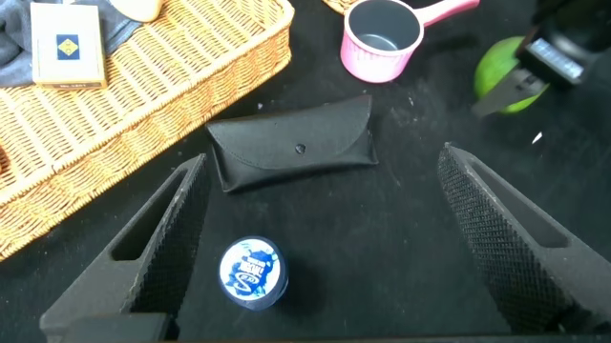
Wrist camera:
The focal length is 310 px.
- depth margin the lime seen at (x=497, y=65) over pixel (x=547, y=47): 0.061 meters.
- pixel (x=548, y=40) depth: 0.233 meters.
- pixel (x=69, y=281) distance to camera: 0.276 meters.
- distance camera to pixel (x=366, y=101): 0.316 meters.
- pixel (x=474, y=302) camera range: 0.280 meters.
- more distant: pixel (x=186, y=67) or pixel (x=15, y=254): Pixel (x=186, y=67).
- pixel (x=15, y=254)–the lime seen at (x=497, y=65) distance: 0.489 meters.
